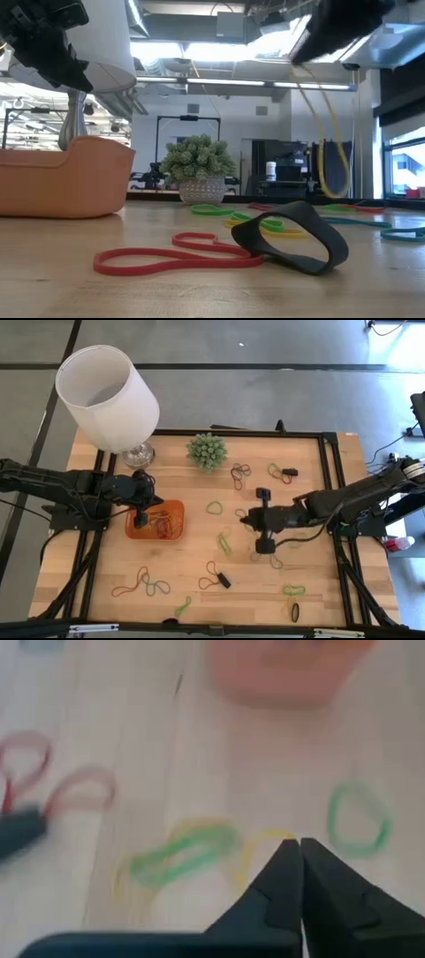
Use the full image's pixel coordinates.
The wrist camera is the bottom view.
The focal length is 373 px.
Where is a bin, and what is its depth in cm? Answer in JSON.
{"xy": [283, 643], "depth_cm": 27.7}
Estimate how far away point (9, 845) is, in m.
0.25
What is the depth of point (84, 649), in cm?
33.8
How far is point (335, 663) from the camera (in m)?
0.30
